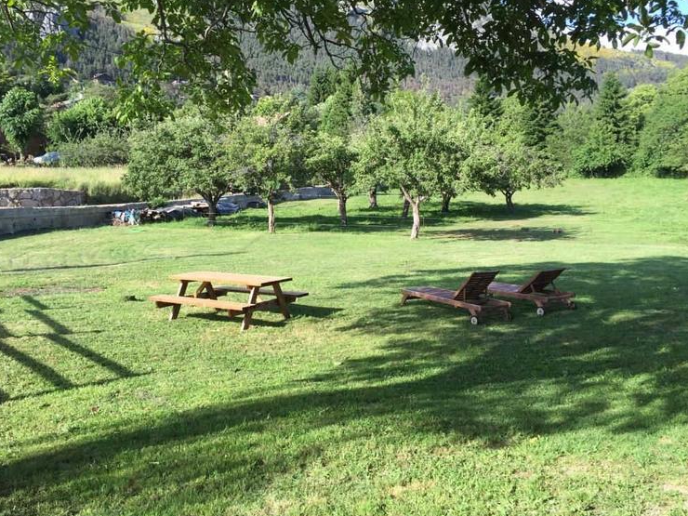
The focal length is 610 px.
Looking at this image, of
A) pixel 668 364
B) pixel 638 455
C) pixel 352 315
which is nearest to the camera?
pixel 638 455

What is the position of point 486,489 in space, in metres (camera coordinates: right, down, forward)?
(0.83, 1.35, 3.54)

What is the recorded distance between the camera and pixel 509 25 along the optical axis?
19.8 feet

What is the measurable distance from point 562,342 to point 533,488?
4.09 m

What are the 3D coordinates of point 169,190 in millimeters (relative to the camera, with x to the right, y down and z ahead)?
(-8028, -3124, 27765)

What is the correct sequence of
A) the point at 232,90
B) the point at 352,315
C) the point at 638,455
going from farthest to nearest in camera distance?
the point at 352,315, the point at 232,90, the point at 638,455

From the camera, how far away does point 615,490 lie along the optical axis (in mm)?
3540

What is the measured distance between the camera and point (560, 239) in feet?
83.9

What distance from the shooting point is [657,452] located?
4.04 meters

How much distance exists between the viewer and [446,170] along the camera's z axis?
23.4 meters

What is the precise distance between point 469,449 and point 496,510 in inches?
31.3

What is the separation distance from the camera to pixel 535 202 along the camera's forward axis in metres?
49.3

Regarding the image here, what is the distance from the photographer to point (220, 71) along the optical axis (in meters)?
7.52

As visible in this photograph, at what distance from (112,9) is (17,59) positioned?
5.86ft

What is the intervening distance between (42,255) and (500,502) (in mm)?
16848

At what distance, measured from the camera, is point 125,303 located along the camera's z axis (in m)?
9.92

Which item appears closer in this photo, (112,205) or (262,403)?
(262,403)

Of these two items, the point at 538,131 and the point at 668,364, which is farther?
the point at 538,131

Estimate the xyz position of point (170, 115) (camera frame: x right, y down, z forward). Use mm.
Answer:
(-2060, -1689, 7164)

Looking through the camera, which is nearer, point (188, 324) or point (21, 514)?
point (21, 514)

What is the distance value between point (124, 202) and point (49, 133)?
43377mm

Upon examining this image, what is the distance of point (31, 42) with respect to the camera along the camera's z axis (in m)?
7.98

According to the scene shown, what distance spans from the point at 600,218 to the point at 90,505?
121ft
